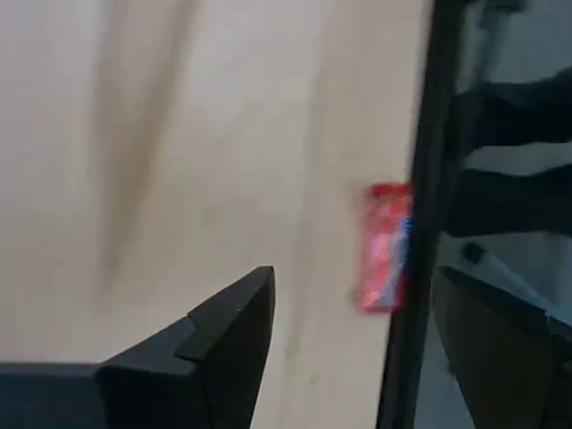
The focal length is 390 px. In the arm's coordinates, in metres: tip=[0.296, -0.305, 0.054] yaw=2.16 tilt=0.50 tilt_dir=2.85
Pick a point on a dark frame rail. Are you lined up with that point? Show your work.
Dark frame rail: pixel (416, 203)
Going straight down, the gripper lands at: (288, 256)
Error right in the picture ≈ 0.065 m
Error up in the picture ≈ 0.023 m
Picture right, in the arm's axes = (cos(yaw), sin(yaw)) = (cos(2.16), sin(2.16)) = (-0.556, 0.831)
Picture up, in the arm's axes = (-sin(yaw), cos(yaw)) = (-0.831, -0.556)
Move = error right * picture right + error up * picture up = 0.065 * (-0.556, 0.831) + 0.023 * (-0.831, -0.556) = (-0.055, 0.041) m
Target = tip + move = (0.296, -0.305) + (-0.055, 0.041) = (0.241, -0.264) m
Length of the move = sqrt((-0.055)^2 + 0.041^2) = 0.069 m
Lined up (within 0.02 m)? 0.069 >= 0.02, so no
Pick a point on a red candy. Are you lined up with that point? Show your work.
Red candy: pixel (386, 247)
Going straight down, the gripper lands at: (288, 256)
Error right in the picture ≈ 0.049 m
Error up in the picture ≈ 0.001 m
Picture right, in the arm's axes = (cos(yaw), sin(yaw)) = (cos(2.16), sin(2.16)) = (-0.556, 0.831)
Picture up, in the arm's axes = (-sin(yaw), cos(yaw)) = (-0.831, -0.556)
Move = error right * picture right + error up * picture up = 0.049 * (-0.556, 0.831) + 0.001 * (-0.831, -0.556) = (-0.028, 0.040) m
Target = tip + move = (0.296, -0.305) + (-0.028, 0.040) = (0.268, -0.265) m
Length of the move = sqrt((-0.028)^2 + 0.040^2) = 0.049 m
Lined up (within 0.02 m)? 0.049 >= 0.02, so no
